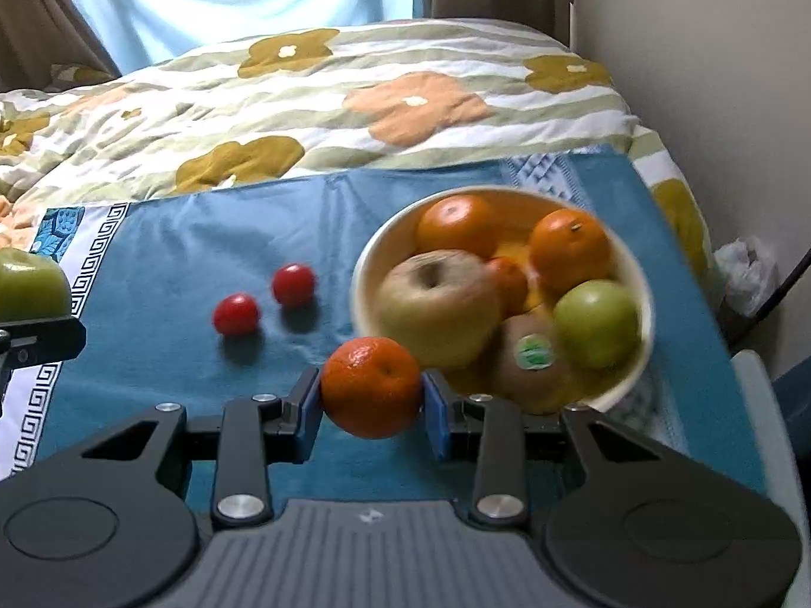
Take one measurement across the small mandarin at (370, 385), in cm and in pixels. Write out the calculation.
Physical size ~ 3.2 cm
Edge pixels: (368, 336), (374, 439)
Size in pixels = sqrt((374 - 368)**2 + (439 - 336)**2) = 103 px
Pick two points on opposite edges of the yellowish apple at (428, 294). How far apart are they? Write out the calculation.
Physical size ~ 6.9 cm
Edge pixels: (393, 268), (488, 340)
Size in pixels = sqrt((488 - 393)**2 + (340 - 268)**2) = 119 px
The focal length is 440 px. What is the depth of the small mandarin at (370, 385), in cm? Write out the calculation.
Distance from the camera = focal length * physical size / size in pixels = 440 * 3.2 / 103 = 13.7 cm
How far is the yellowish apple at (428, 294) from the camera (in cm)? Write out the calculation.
Distance from the camera = focal length * physical size / size in pixels = 440 * 6.9 / 119 = 25.5 cm
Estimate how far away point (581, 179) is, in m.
0.380
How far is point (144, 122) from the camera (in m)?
0.944
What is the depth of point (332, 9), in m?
1.383
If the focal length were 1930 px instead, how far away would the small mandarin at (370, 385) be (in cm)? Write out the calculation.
Distance from the camera = focal length * physical size / size in pixels = 1930 * 3.2 / 103 = 60.0 cm
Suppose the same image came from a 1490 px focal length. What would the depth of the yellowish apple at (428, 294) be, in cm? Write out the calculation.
Distance from the camera = focal length * physical size / size in pixels = 1490 * 6.9 / 119 = 86.4 cm
